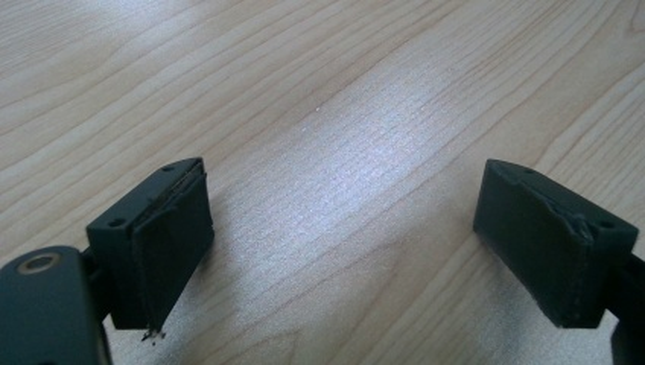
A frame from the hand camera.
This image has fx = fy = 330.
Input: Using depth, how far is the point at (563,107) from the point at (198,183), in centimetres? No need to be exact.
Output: around 13 cm
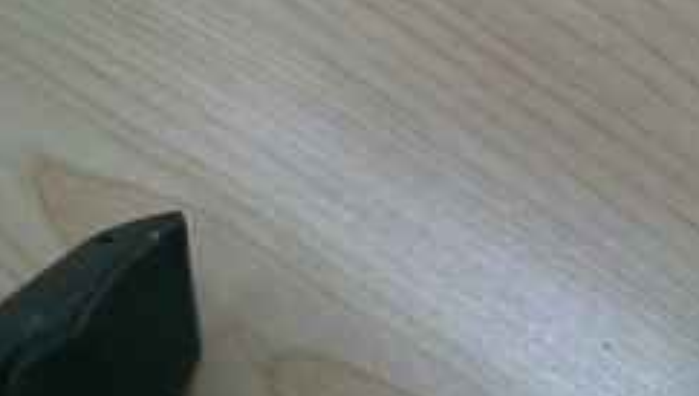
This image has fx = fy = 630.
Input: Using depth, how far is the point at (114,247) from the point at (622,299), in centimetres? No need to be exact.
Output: around 7 cm
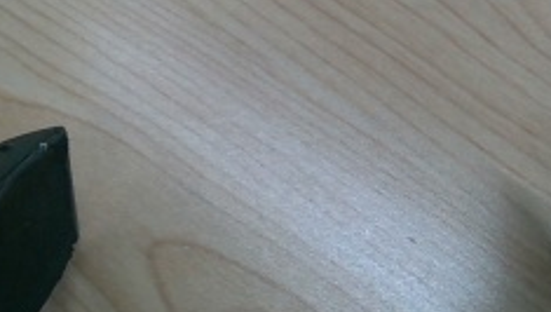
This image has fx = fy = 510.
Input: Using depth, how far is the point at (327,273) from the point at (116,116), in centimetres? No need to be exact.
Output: around 6 cm
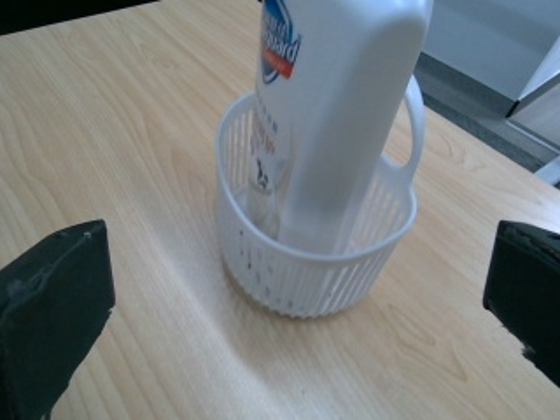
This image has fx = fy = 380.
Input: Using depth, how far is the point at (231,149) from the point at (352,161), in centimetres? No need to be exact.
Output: around 10 cm
